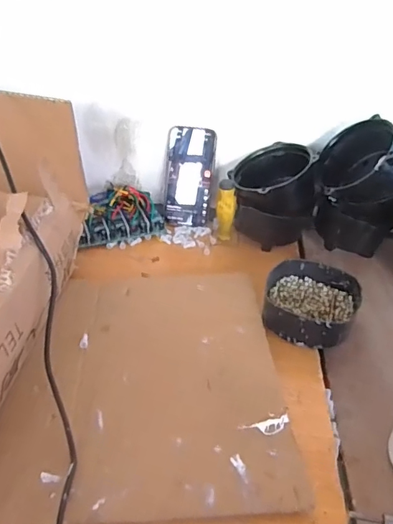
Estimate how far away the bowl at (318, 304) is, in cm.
61.6
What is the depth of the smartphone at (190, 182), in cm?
78.9
